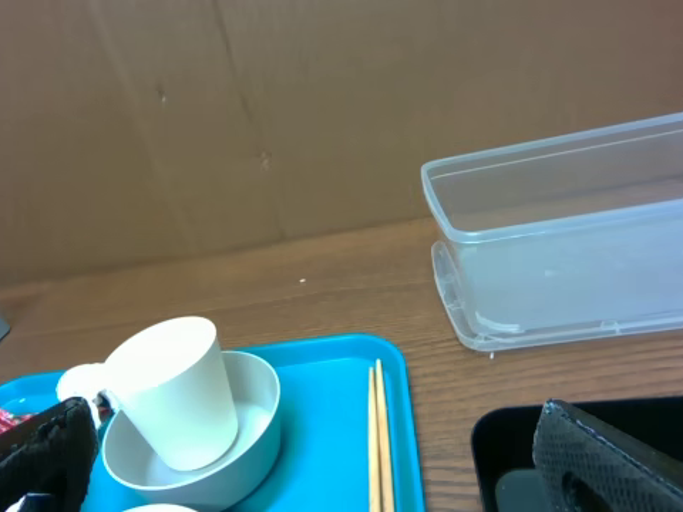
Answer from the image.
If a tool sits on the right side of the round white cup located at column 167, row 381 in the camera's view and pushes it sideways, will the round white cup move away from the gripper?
Yes

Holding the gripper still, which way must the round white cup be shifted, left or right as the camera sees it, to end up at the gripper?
Right

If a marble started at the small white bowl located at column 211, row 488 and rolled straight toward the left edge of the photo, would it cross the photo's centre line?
No

